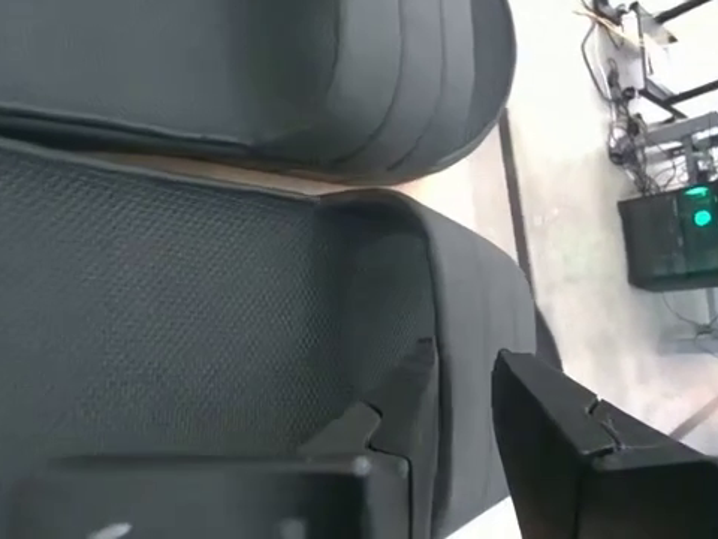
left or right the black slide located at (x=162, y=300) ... left
